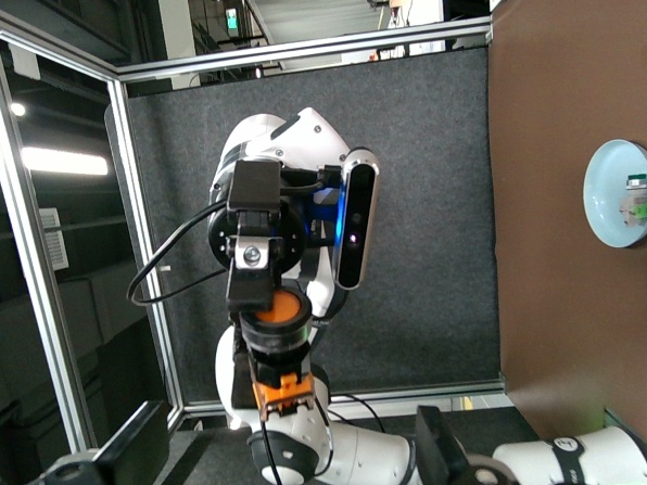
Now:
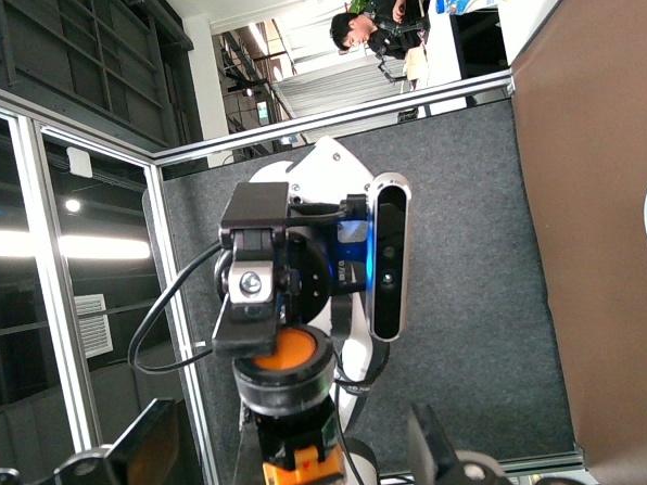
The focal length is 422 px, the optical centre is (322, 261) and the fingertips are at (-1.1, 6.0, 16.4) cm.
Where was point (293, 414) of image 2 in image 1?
[281, 352]
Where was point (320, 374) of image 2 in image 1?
[303, 327]
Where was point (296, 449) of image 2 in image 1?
[282, 375]
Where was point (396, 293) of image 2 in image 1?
[360, 251]
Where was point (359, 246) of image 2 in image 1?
[331, 208]
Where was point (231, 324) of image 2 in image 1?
[237, 286]
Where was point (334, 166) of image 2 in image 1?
[315, 137]
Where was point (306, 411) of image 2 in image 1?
[291, 351]
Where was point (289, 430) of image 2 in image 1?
[277, 362]
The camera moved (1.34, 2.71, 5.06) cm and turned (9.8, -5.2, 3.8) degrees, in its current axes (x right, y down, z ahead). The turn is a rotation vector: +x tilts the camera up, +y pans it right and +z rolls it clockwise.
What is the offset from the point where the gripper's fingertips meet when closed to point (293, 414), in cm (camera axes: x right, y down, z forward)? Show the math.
Same point in image 1: (281, 352)
Lens distortion: small
With the camera's turn undone = (281, 352) rotated by (-9.8, 5.2, -3.8) degrees = (327, 432)
Disparity in x = 327 - 293 = 34 px
Pixels from centre = 327 - 322 = 5 px
Depth = (focal length * move right - pixels from centre * move ahead) / disparity = (422 * 1.34 - 5 * 5.06) / 34 = (565.48 - 25.3) / 34 = 540.18 / 34 = 15.9 cm
Right of the camera = (x - centre x) * depth / focal length = (293 - 322) * 15.9 / 422 = -1.1 cm
Down from the camera = (y - centre y) * depth / focal length = (414 - 261) * 15.9 / 422 = 5.8 cm
From the fingertips = (right, down, depth) - fingertips = (-1.1, 5.8, 15.9) - (-1.1, 6.0, 16.4) = (0.0, -0.2, -0.5) cm
Is that point where the fingertips would close? yes
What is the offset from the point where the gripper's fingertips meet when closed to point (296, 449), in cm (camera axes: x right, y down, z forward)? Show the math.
Same point in image 1: (282, 375)
Lens distortion: small
With the camera's turn undone = (282, 375) rotated by (-9.8, 5.2, -3.8) degrees = (330, 458)
Disparity in x = 330 - 296 = 34 px
Pixels from centre = 330 - 322 = 8 px
Depth = (focal length * move right - pixels from centre * move ahead) / disparity = (422 * 1.34 - 8 * 5.06) / 34 = (565.48 - 40.48) / 34 = 525 / 34 = 15.4 cm
Right of the camera = (x - centre x) * depth / focal length = (296 - 322) * 15.4 / 422 = -0.9 cm
Down from the camera = (y - centre y) * depth / focal length = (449 - 261) * 15.4 / 422 = 6.9 cm
From the fingertips = (right, down, depth) - fingertips = (-0.9, 6.9, 15.4) - (-1.1, 6.0, 16.4) = (0.2, 0.9, -1.0) cm
Is that point where the fingertips would close? yes
